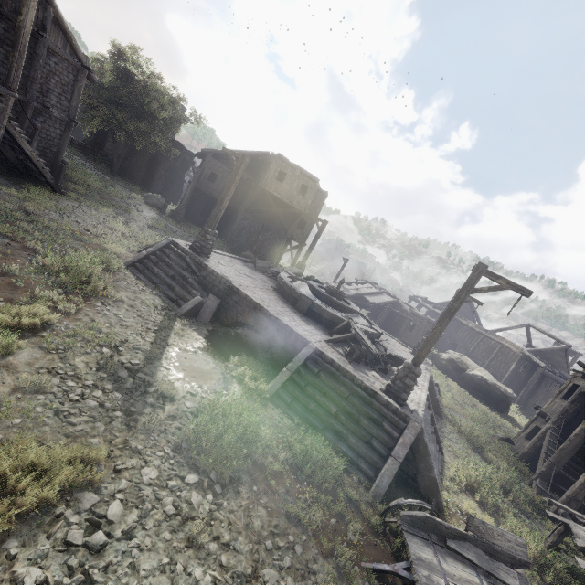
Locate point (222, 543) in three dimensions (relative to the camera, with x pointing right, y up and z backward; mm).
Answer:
(-1046, -3753, -4375)

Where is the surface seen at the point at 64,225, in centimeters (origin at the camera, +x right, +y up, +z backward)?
(-947, 279, -1214)

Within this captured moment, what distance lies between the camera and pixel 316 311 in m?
12.8

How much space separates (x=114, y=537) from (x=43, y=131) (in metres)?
20.3

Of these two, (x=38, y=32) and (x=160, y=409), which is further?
(x=38, y=32)

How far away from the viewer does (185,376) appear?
294 inches

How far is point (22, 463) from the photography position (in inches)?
147

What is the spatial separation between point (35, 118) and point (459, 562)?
2378cm

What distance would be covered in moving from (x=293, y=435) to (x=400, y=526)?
8.94 feet

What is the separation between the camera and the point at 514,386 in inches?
1211

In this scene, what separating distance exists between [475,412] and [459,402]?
5.29 feet

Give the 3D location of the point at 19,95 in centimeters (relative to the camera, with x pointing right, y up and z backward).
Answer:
(-1310, 945, -1404)

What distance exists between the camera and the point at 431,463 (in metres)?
7.91

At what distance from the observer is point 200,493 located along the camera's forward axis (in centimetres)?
490

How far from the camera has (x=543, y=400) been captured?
32719 millimetres

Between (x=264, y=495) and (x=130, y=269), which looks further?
(x=130, y=269)

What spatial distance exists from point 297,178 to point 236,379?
72.2ft

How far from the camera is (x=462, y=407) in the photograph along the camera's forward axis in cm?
1912

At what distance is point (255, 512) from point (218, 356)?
4812 millimetres

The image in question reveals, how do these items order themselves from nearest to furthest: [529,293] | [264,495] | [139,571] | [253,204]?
[139,571] < [264,495] < [529,293] < [253,204]

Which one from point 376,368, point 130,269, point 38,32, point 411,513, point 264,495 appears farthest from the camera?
point 38,32

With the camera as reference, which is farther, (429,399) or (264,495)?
(429,399)

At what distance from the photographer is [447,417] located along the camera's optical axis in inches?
598
